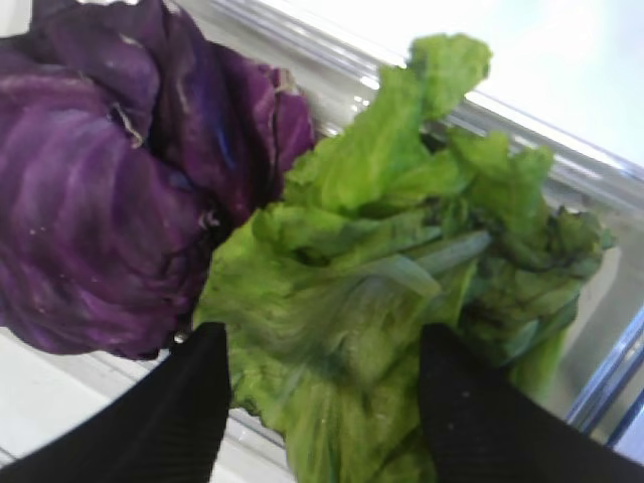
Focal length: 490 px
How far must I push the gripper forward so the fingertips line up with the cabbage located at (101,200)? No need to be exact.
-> 18 millimetres
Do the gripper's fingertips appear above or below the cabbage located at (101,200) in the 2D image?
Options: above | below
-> below
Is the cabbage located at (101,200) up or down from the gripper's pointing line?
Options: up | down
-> up
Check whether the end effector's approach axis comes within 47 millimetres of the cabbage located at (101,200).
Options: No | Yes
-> No
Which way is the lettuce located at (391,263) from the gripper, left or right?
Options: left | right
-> right
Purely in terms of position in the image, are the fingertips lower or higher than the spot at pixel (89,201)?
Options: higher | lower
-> lower
